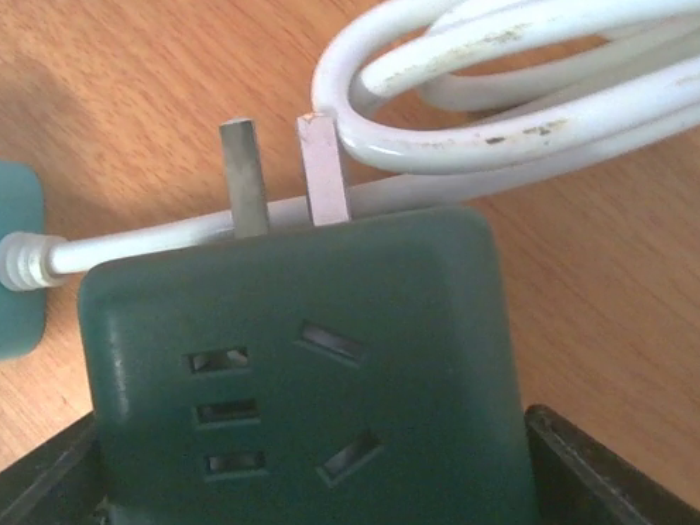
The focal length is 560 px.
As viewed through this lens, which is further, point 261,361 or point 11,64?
point 11,64

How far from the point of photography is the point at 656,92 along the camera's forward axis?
0.080 metres

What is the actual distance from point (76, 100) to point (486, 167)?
10.3 centimetres

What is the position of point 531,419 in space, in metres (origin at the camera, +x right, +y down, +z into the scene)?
(0.027, 0.024, 0.086)

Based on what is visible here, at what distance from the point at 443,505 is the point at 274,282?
33 millimetres

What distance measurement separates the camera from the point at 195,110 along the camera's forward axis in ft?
0.420

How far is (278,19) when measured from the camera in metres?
0.125

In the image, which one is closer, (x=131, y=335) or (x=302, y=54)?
(x=131, y=335)

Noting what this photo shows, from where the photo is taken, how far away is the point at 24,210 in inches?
4.86

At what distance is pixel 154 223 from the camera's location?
0.130m

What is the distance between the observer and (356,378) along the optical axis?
67mm

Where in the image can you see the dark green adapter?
(301, 367)

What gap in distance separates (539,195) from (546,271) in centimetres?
1.6

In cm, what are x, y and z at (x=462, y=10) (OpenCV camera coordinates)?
(1.9, -4.2, 9.0)

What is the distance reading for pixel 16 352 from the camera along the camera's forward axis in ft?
0.422

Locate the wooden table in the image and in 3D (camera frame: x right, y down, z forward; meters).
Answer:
[89, 28], at (-0.064, -0.058, 0.131)

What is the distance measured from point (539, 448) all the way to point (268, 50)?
0.324 ft

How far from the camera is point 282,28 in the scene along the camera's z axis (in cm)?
12.5

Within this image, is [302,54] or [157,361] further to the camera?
[302,54]
